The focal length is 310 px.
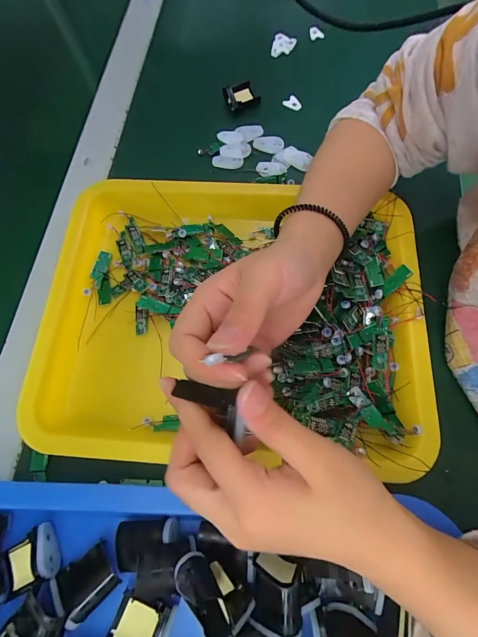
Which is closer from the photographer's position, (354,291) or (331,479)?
(331,479)

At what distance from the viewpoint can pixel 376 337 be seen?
259 millimetres

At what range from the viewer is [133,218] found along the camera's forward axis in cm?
33.6

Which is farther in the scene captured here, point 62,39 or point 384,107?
point 62,39

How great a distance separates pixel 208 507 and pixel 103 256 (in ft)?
0.86

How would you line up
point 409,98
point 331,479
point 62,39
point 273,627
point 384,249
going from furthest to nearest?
1. point 62,39
2. point 384,249
3. point 409,98
4. point 273,627
5. point 331,479

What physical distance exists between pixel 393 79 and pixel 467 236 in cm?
15.4

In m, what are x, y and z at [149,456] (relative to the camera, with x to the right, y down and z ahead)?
(-0.068, 0.105, 0.238)

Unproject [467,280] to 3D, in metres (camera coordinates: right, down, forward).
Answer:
(0.177, -0.029, 0.240)

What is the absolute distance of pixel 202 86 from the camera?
0.66 meters

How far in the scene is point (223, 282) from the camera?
0.17 meters

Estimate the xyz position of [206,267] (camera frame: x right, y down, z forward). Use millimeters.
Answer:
(-32, -50, 306)

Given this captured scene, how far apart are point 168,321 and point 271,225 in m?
0.15

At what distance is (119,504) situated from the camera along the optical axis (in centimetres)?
22.0

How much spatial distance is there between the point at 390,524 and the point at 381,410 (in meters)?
0.13

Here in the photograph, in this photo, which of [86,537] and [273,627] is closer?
[273,627]

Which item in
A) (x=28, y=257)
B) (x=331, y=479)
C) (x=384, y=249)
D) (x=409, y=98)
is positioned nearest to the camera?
(x=331, y=479)

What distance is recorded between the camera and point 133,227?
0.33 m

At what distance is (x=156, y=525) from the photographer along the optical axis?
0.747ft

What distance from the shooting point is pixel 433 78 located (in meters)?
0.21

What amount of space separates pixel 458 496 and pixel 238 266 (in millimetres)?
261

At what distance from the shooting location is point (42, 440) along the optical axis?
243mm

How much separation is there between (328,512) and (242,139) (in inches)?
14.75
